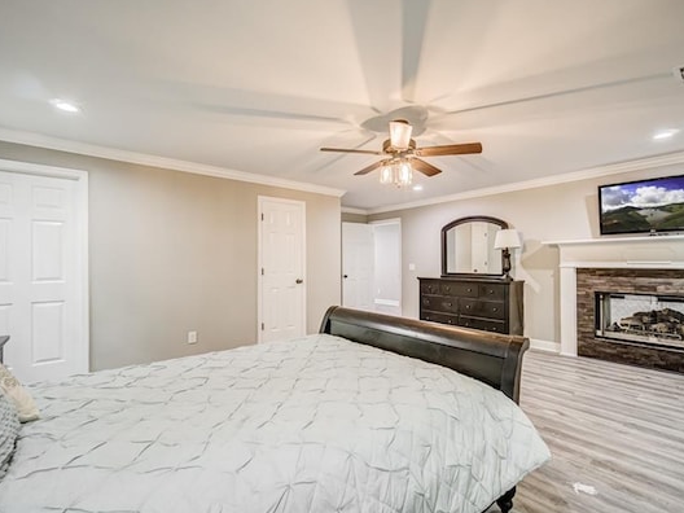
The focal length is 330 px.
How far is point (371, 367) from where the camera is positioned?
186 cm

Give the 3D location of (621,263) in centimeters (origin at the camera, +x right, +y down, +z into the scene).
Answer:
(341, 9, 386)

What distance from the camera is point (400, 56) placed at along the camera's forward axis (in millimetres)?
1891

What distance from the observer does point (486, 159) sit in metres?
3.76

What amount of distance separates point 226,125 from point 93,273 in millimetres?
2062

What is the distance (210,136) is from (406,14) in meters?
2.23

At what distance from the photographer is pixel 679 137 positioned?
309 cm

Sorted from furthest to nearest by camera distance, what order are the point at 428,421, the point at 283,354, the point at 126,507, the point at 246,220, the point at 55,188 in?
the point at 246,220 > the point at 55,188 > the point at 283,354 > the point at 428,421 > the point at 126,507

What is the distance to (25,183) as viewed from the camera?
326 centimetres

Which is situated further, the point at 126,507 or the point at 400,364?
the point at 400,364

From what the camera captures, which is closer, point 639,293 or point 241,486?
point 241,486

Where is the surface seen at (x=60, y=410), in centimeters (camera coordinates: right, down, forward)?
(-113, 62, 139)

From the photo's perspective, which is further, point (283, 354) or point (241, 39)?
point (283, 354)

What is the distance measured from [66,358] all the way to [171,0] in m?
3.38

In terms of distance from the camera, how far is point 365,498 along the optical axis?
1.06m

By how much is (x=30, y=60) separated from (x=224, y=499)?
2623 mm

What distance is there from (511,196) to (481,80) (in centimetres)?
335

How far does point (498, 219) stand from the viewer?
201 inches

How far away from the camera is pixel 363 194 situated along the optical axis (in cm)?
582

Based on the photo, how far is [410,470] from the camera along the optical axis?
1.17 metres

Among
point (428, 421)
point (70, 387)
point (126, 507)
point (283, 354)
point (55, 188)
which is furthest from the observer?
point (55, 188)

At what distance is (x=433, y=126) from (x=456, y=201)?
3.18 meters

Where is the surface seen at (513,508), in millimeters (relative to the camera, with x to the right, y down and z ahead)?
(905, 1322, 1675)
